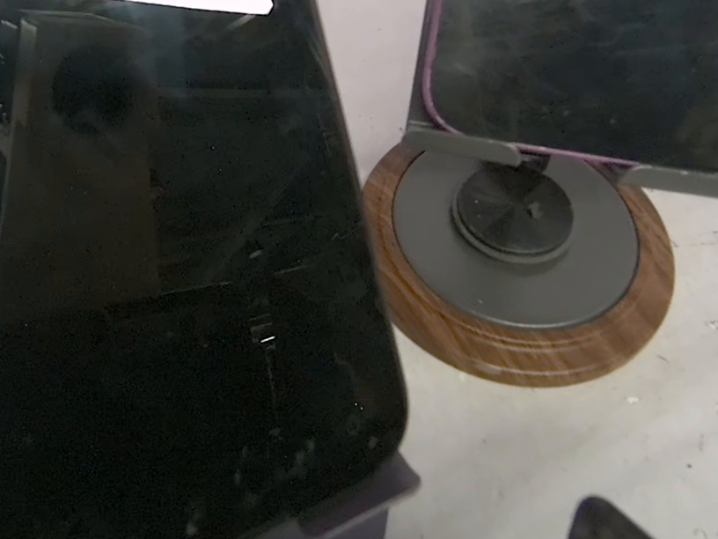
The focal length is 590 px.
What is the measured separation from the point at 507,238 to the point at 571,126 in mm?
57

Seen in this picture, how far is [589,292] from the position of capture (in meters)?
0.181

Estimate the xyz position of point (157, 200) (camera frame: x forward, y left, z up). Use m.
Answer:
(0.078, 0.028, 0.009)

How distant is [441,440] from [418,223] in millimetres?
60

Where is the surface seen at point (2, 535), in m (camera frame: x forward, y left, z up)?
(0.082, 0.050, -0.035)

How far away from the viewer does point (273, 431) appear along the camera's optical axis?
0.311 ft

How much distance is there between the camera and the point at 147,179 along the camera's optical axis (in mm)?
77

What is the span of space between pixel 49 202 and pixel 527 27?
3.92 inches

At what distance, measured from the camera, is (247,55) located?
3.09 inches

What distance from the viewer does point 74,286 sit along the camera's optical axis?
0.077 metres

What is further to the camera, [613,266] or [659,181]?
[613,266]

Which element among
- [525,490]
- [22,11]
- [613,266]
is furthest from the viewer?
[613,266]

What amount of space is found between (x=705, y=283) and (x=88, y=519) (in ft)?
0.594

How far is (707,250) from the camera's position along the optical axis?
0.662 feet

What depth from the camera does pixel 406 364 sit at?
0.581ft

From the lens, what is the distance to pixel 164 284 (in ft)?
0.268

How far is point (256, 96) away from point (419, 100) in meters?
0.064

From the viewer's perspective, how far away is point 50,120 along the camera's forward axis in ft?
0.231

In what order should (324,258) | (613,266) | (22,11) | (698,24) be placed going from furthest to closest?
(613,266), (698,24), (324,258), (22,11)

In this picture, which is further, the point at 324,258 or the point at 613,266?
the point at 613,266

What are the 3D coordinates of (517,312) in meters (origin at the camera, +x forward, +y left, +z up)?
(0.177, -0.043, -0.010)

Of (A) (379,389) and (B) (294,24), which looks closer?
(B) (294,24)
